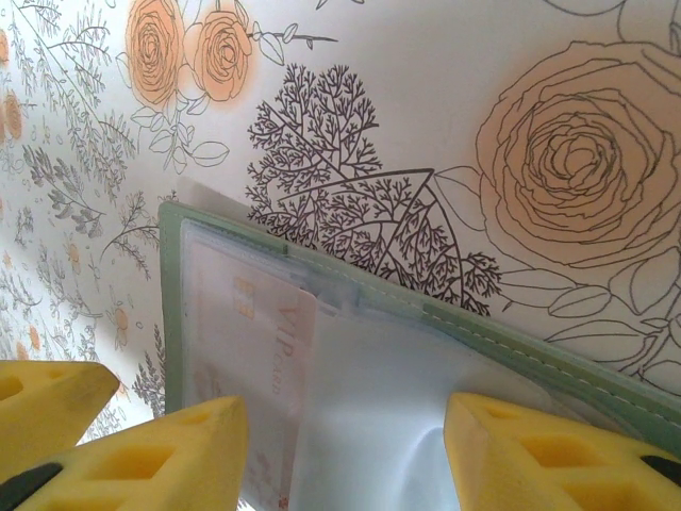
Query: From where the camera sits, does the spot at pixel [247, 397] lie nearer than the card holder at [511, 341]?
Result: no
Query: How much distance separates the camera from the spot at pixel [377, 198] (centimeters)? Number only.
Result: 10.1
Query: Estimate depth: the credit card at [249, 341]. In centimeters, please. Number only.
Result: 13.0
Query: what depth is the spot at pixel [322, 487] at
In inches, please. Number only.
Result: 4.8
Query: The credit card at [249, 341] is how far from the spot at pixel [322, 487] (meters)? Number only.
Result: 0.048
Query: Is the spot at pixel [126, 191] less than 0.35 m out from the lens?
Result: yes
